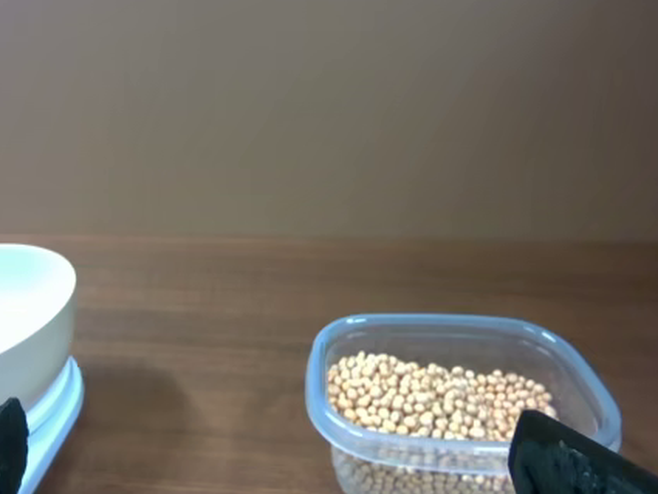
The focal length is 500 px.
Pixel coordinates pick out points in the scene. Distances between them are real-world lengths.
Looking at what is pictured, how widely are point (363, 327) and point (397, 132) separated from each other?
315 millimetres

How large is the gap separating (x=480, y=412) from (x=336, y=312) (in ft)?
0.664

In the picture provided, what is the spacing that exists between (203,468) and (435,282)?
1.040 feet

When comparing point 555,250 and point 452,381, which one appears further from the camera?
point 555,250

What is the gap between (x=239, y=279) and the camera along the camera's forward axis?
533mm

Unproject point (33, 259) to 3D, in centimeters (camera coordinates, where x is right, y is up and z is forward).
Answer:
(-21.8, -0.9, 34.7)

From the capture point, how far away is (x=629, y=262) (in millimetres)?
605

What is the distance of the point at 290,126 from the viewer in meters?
0.579

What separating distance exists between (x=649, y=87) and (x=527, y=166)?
0.140 meters

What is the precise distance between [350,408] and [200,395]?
13.8 centimetres

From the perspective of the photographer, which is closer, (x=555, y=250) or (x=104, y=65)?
(x=104, y=65)

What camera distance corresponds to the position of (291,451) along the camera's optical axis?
1.072 ft

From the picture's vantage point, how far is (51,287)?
33.3 centimetres

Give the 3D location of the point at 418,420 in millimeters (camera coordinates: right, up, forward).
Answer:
(48, -95, 281)

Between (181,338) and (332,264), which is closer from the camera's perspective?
(181,338)

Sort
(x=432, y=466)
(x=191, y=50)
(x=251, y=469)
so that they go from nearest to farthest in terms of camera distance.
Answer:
(x=432, y=466), (x=251, y=469), (x=191, y=50)

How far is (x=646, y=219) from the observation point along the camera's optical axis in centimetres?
63.9

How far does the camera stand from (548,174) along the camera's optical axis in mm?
612

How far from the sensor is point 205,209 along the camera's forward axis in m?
0.622

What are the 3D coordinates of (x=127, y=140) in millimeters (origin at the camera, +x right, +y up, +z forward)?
(-243, 129, 581)

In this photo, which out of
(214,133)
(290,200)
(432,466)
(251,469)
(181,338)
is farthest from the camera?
(290,200)

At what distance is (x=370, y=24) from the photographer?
536 mm

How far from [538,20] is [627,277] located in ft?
0.936
